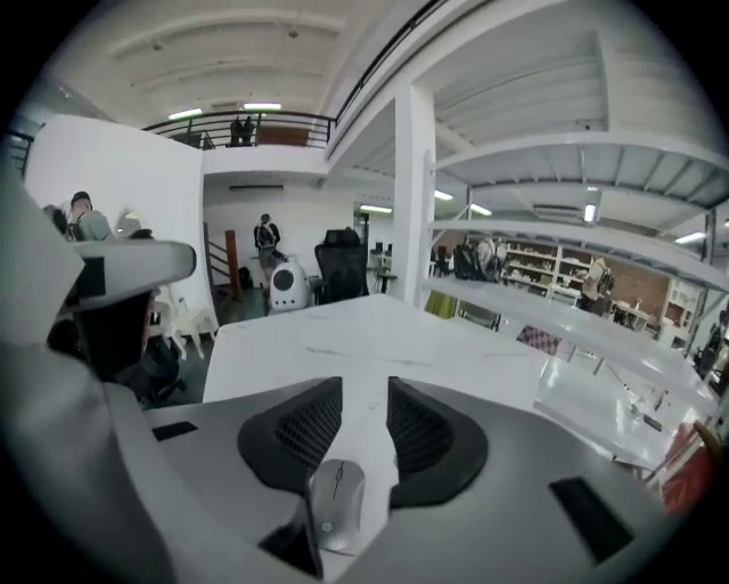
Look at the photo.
**Question:** Estimate the distance that separates the surface at (x=226, y=185) and the surface at (x=276, y=217). No need to be exact.
**Answer:** The real-world distance between the surface at (x=226, y=185) and the surface at (x=276, y=217) is approximately 1.4 m.

**Question:** I need to know if the surface at (x=343, y=314) is closer than 1 m to the camera.
**Answer:** yes

**Question:** The surface at (x=276, y=217) is how far from the camera? No need to be exact.
**Answer:** Measured from the camera, the surface at (x=276, y=217) is 3.5 m away.

